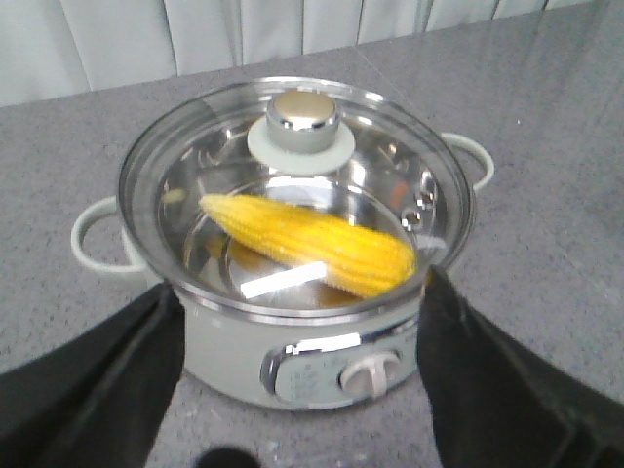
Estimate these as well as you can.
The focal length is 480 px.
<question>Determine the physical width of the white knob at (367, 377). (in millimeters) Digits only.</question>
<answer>25</answer>
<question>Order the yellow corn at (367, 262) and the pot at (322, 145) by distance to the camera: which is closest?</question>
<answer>pot</answer>
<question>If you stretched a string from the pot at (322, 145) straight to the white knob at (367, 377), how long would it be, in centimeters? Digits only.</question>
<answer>14.0</answer>
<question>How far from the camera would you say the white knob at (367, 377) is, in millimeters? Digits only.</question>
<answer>278</answer>
